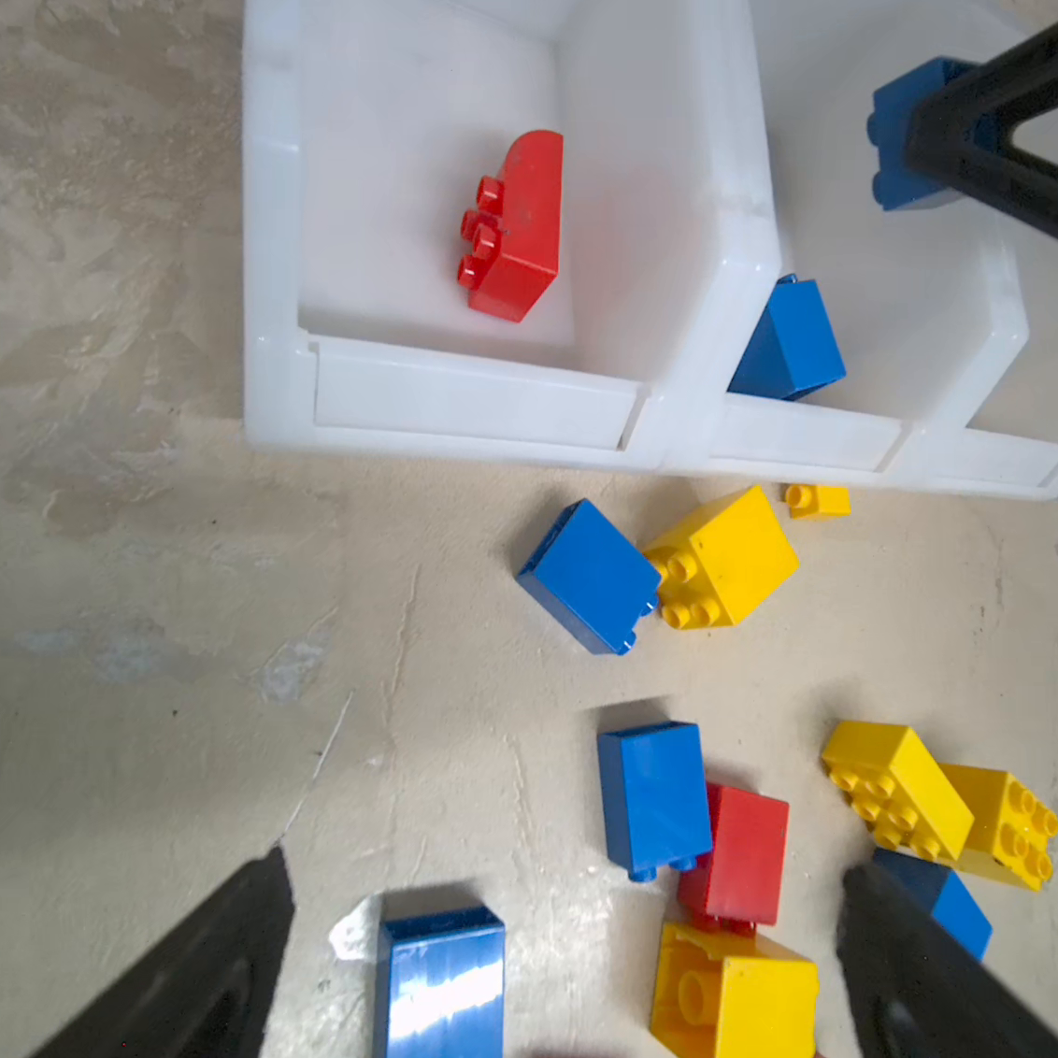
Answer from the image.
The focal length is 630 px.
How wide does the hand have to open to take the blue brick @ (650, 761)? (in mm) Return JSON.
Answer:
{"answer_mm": 35}
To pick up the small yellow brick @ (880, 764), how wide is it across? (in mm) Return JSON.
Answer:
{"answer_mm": 34}
